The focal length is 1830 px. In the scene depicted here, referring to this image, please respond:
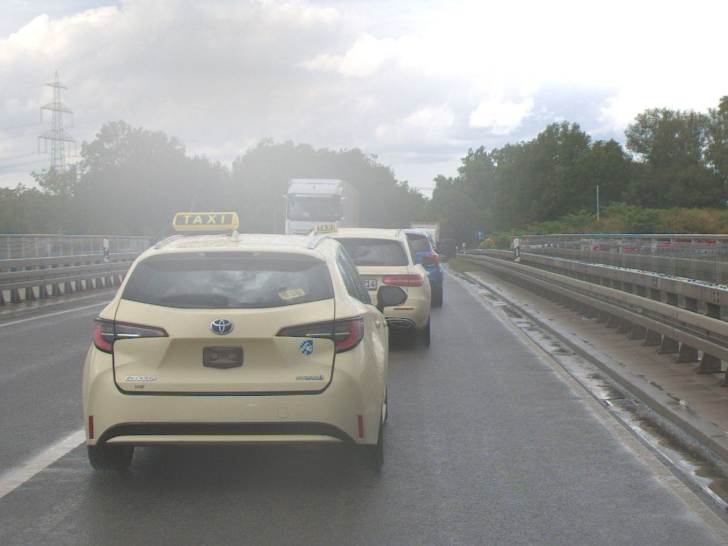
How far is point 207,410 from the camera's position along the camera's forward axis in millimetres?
9926

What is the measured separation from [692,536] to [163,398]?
297 cm

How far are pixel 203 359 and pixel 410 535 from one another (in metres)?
1.68

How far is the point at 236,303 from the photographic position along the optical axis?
33.8 feet

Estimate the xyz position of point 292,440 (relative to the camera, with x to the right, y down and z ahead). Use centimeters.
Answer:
(-39, 90, 996)

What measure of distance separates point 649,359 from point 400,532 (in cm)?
1060

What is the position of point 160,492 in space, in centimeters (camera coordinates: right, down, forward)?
(-113, 121, 1021)

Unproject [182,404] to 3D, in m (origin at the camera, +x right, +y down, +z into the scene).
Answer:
(-0.99, 0.71, 10.07)

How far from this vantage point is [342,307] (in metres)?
10.2

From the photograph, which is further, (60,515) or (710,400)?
(710,400)

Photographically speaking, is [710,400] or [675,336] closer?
[710,400]

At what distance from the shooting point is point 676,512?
9.69 meters

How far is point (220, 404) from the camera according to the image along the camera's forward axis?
9.99 metres

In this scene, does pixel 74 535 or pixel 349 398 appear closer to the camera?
pixel 74 535

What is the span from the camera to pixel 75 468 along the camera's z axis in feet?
34.8

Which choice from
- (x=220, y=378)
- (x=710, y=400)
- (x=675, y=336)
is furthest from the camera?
(x=675, y=336)

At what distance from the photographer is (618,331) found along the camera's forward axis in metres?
24.3

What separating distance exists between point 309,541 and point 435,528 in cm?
74

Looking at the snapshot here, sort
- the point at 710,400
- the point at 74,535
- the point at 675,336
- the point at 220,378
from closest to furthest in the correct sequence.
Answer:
the point at 74,535
the point at 220,378
the point at 710,400
the point at 675,336

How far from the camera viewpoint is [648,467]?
1137 centimetres

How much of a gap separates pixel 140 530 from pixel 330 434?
44.8 inches

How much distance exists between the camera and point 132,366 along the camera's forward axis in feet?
32.9

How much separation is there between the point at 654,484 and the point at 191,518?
9.23ft
